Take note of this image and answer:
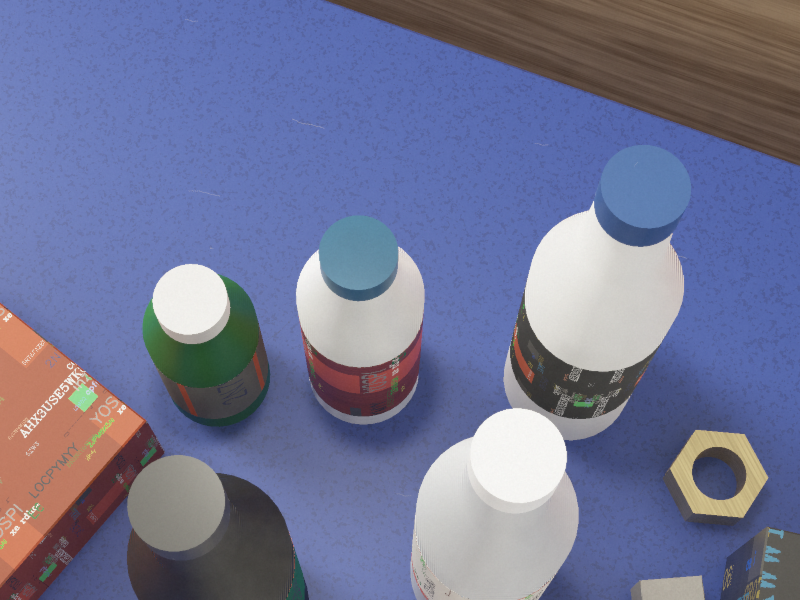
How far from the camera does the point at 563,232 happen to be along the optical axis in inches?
22.61

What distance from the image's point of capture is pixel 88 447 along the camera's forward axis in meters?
0.647

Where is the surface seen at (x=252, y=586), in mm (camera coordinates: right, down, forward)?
(-52, 100, 533)

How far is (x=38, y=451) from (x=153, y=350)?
0.219 ft

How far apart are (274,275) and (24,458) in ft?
0.512

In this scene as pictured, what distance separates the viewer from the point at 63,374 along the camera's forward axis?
0.658 metres

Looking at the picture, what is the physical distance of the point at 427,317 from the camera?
28.78 inches

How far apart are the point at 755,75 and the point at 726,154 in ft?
0.411

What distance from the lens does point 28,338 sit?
663mm

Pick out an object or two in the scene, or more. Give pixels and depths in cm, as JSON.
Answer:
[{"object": "nut", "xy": [735, 458], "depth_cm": 69.5}]

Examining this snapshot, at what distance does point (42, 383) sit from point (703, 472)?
11.93 inches

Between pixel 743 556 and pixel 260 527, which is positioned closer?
pixel 260 527

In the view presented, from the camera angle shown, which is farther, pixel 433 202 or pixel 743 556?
pixel 433 202

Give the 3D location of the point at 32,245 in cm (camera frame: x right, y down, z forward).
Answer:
(-17.9, -2.7, 74.1)

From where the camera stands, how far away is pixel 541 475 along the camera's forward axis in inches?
18.56

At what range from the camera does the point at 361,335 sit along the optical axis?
59.9 cm

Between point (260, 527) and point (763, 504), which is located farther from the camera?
point (763, 504)

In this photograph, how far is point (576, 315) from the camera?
1.869ft
